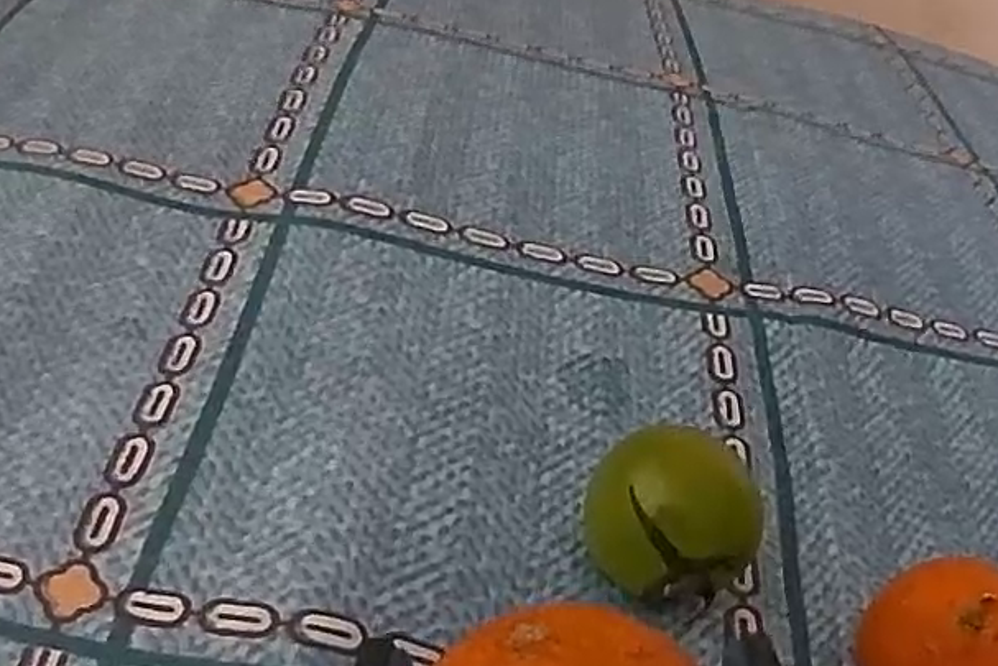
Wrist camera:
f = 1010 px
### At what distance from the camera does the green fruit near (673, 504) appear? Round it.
7 inches

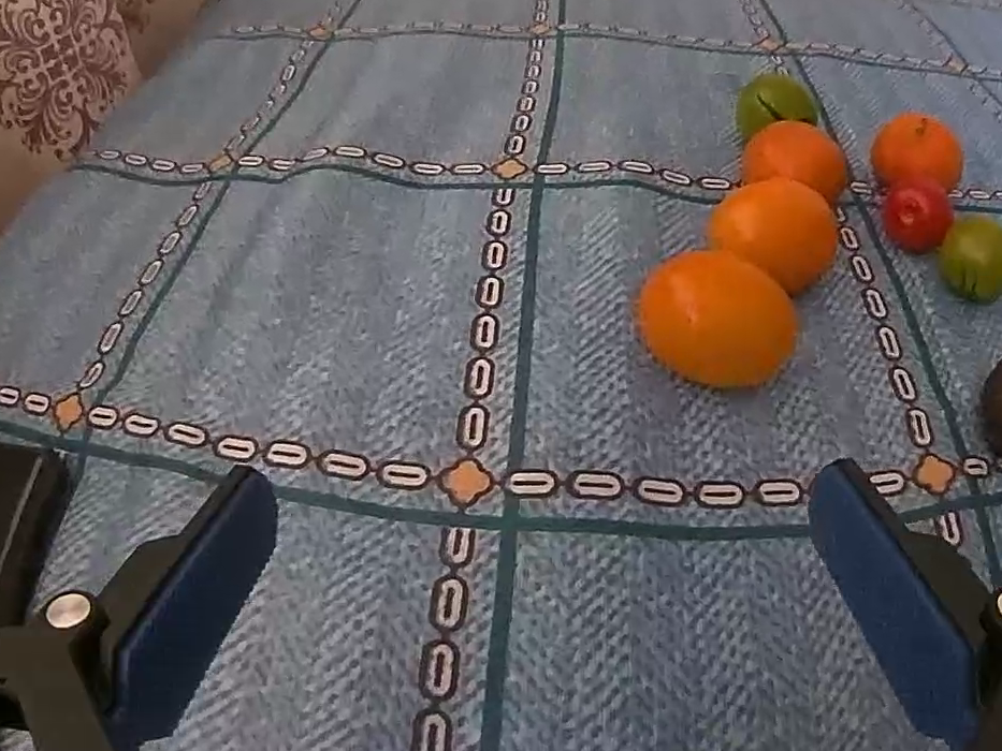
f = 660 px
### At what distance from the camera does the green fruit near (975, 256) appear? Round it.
7 inches

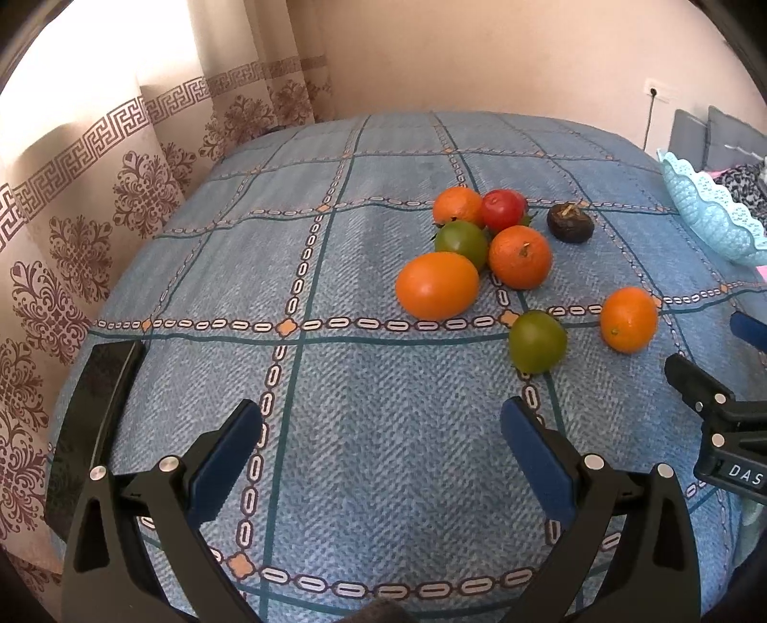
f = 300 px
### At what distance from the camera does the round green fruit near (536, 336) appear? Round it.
5 inches

